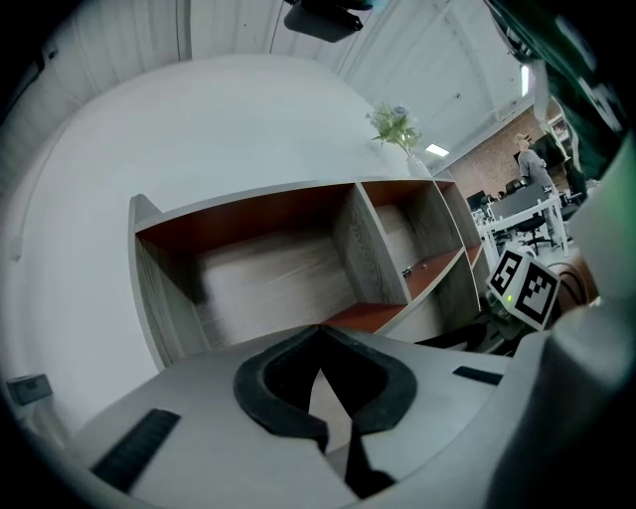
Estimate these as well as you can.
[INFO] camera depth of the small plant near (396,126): 39.4 cm
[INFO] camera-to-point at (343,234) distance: 31.9 cm
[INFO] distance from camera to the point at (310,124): 46.6 cm
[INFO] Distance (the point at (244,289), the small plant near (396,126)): 66.8 cm
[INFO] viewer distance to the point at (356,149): 50.8 cm
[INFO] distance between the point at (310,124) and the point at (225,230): 52.8 cm
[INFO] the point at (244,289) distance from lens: 27.3 cm
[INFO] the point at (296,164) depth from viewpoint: 39.4 cm
